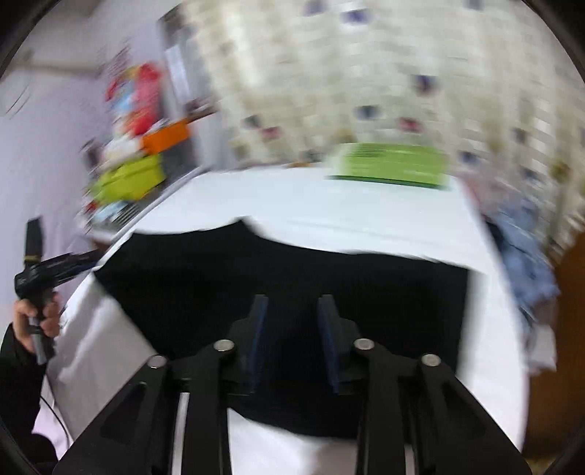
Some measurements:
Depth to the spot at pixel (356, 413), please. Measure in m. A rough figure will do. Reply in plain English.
0.13 m, roughly.
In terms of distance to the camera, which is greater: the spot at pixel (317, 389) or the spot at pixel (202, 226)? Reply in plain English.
Farther: the spot at pixel (202, 226)
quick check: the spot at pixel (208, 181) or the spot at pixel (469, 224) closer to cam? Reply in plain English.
The spot at pixel (469, 224), by the look of it.
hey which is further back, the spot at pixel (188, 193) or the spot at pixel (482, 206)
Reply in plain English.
It would be the spot at pixel (188, 193).
